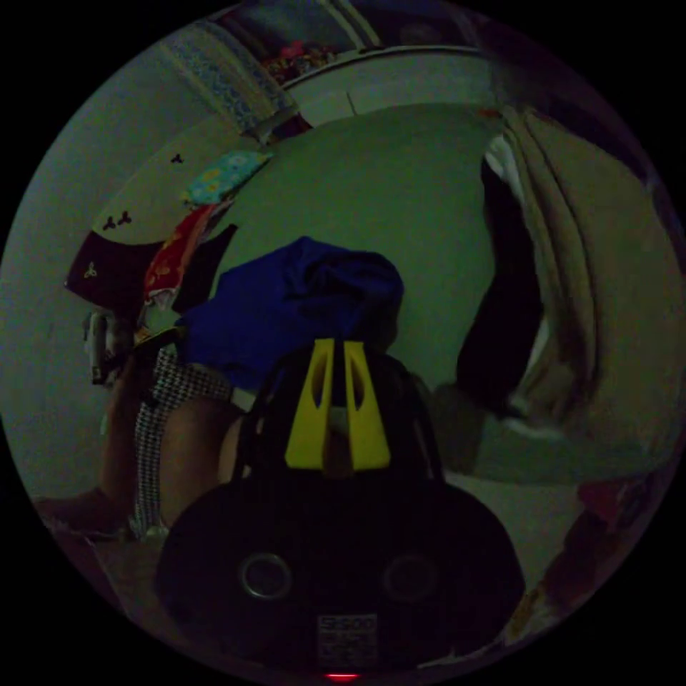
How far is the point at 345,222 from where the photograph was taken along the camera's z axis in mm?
454

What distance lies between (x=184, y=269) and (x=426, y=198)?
1180 millimetres

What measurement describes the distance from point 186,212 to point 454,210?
5.645ft

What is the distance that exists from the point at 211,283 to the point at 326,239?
503 mm

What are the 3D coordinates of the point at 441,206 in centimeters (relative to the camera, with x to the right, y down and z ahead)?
(22.1, -32.2, 35.3)

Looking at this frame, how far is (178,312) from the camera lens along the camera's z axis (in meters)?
0.71

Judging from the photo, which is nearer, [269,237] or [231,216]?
[269,237]

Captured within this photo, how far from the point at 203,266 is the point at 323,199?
604mm

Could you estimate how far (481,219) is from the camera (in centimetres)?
30.5

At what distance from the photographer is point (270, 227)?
604mm

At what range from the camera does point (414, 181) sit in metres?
0.41

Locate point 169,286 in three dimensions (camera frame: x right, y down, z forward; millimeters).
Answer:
(-943, -342, 815)

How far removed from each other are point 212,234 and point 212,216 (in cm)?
15.3

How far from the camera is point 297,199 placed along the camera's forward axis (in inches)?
23.78

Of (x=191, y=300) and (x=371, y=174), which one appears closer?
(x=371, y=174)

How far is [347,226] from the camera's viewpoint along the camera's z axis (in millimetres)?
447

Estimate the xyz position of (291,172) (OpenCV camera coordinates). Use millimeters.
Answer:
(-255, -876, 750)

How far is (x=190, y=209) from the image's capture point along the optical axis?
1.01 metres

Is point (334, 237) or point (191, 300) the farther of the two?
point (191, 300)

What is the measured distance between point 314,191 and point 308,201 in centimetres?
6.2

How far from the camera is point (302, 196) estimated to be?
597mm
